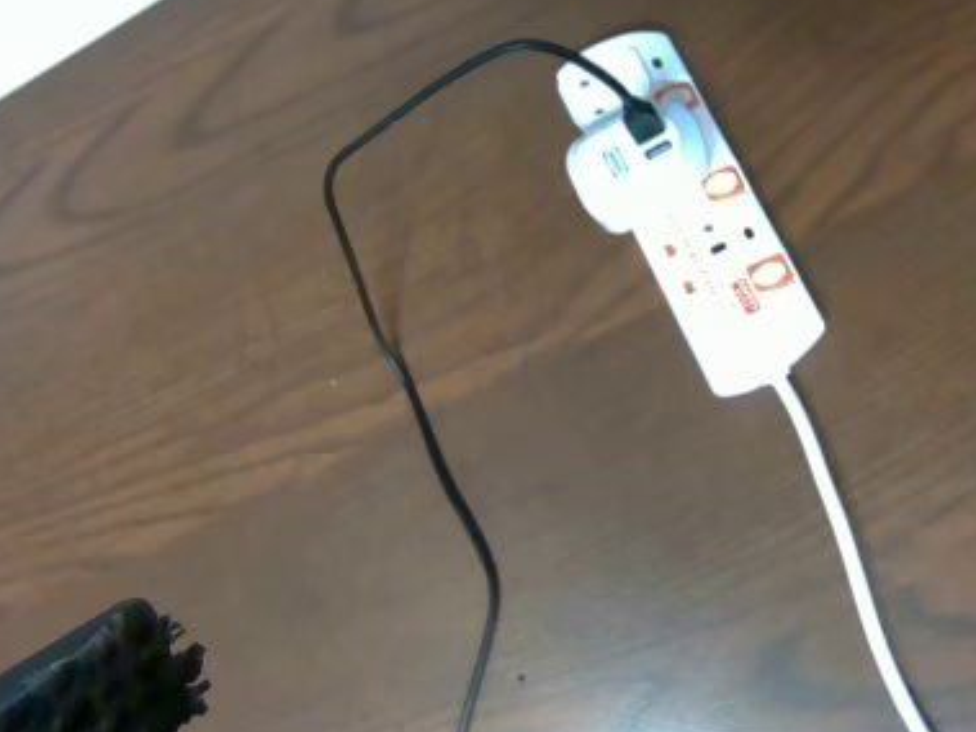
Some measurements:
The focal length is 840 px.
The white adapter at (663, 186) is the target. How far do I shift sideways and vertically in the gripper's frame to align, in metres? Right by 0.048 m, down by 0.033 m.
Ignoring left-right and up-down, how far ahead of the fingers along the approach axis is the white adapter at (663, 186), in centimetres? 33.4 cm.
